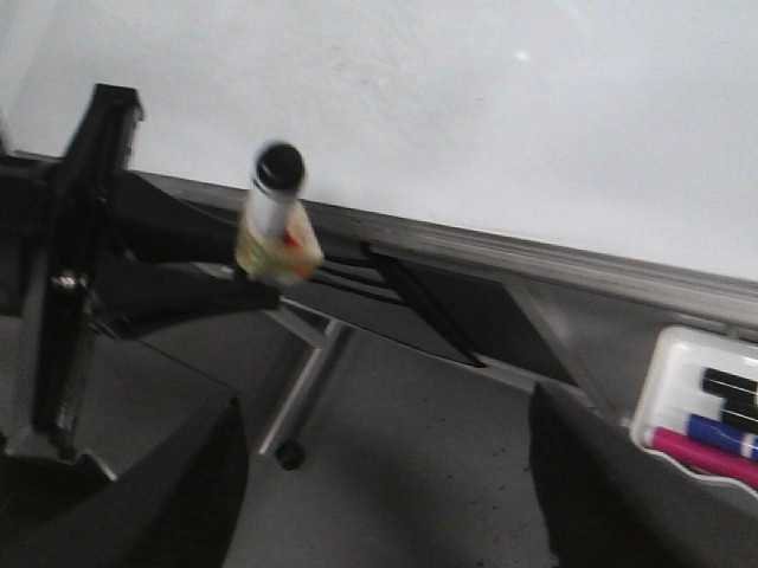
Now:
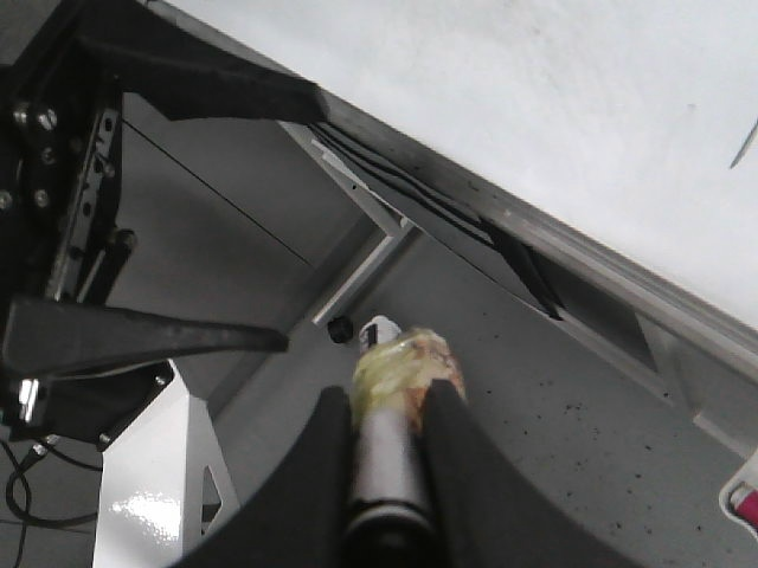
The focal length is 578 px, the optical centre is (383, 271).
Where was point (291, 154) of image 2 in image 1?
hidden
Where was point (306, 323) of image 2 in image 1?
[254, 457]
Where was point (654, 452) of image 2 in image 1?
hidden
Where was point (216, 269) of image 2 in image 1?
[147, 421]
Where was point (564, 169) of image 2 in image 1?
[415, 179]
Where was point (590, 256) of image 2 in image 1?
[453, 240]
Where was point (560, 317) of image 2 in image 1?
[483, 364]
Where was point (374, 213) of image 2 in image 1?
[301, 330]
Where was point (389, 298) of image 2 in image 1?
[332, 412]
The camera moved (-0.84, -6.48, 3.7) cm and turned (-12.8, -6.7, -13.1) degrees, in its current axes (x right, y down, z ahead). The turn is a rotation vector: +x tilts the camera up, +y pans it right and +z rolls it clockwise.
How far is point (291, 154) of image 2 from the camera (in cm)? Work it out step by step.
In image 1: hidden, so can't triangulate
Depth ≈ 116.4 cm
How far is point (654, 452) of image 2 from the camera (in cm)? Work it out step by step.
In image 1: hidden, so can't triangulate
Depth ≈ 97.2 cm
